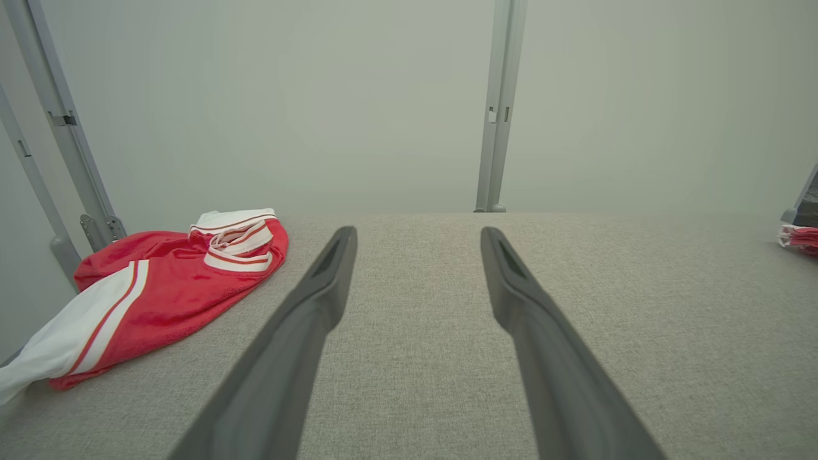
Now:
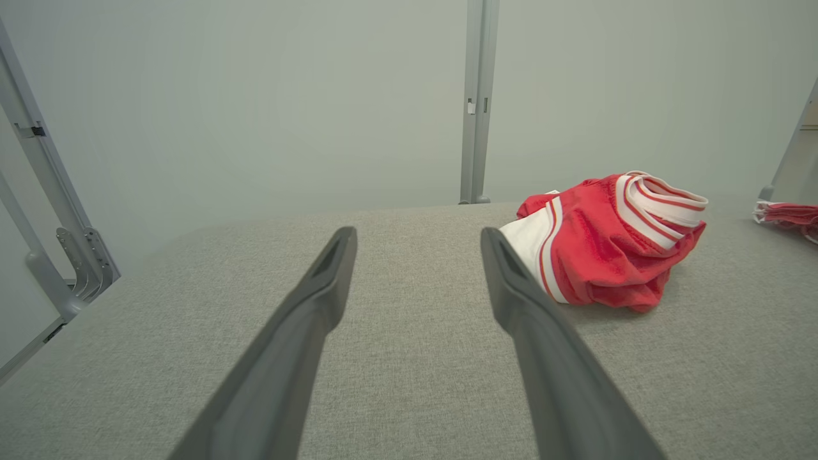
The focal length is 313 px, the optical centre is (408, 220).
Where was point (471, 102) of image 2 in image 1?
[493, 111]
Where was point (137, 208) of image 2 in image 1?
[159, 200]
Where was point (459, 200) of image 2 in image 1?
[474, 208]
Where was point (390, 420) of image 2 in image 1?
[411, 425]
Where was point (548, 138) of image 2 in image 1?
[568, 150]
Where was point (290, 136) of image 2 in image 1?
[312, 137]
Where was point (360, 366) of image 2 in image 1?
[382, 369]
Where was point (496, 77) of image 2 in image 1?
[518, 87]
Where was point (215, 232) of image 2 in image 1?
hidden
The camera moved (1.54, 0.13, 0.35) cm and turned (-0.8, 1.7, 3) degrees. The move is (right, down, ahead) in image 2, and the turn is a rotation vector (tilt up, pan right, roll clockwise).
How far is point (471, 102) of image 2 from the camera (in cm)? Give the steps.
Same point in image 1: (493, 111)
Lens distortion: small
With the camera's turn undone = (493, 111) rotated by (0.8, -1.7, -3) degrees = (478, 103)
Parallax in x = 478 - 471 = 7 px, too small to triangulate
Estimated depth: about 76.0 cm
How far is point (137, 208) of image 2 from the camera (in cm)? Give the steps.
Same point in image 1: (159, 200)
Lens distortion: small
With the camera's turn undone = (159, 200) rotated by (0.8, -1.7, -3) degrees = (142, 209)
Parallax in x = 142 - 137 = 5 px, too small to triangulate
Estimated depth: about 78.2 cm
